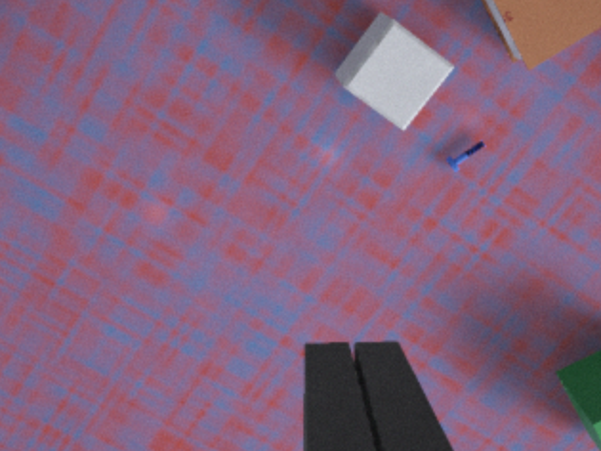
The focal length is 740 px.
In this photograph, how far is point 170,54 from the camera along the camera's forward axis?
0.310 meters

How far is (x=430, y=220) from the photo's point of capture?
0.346 meters

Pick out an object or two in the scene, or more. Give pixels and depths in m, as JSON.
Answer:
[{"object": "cube", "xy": [392, 71], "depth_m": 0.289}, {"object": "bolt", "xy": [464, 155], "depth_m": 0.330}]

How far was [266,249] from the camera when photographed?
0.346 m

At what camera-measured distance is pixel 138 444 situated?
38.1cm

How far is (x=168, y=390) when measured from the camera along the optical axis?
37.0cm

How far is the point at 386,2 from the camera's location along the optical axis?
1.015 ft

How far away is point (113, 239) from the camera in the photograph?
33.9cm

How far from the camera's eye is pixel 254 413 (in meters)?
0.378
